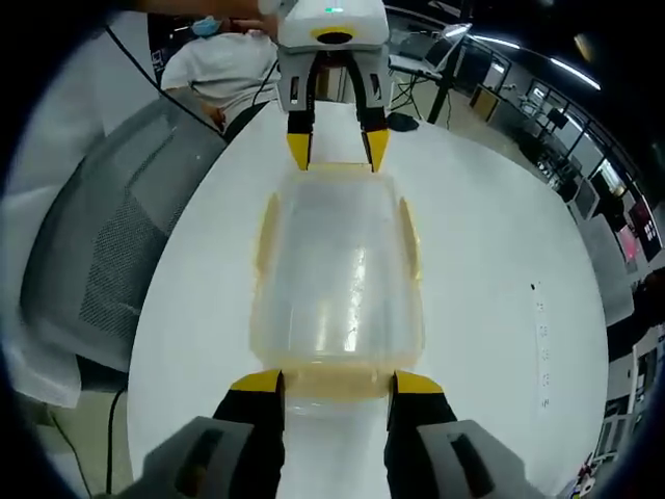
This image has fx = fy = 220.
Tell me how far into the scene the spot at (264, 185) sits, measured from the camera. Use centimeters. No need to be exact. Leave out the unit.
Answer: 30
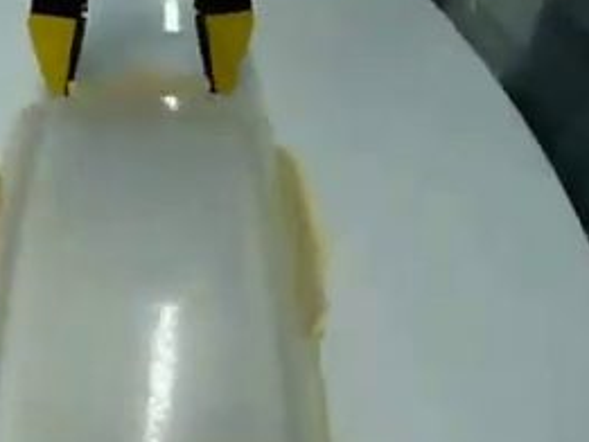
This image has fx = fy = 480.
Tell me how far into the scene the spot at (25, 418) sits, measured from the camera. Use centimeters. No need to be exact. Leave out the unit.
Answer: 11
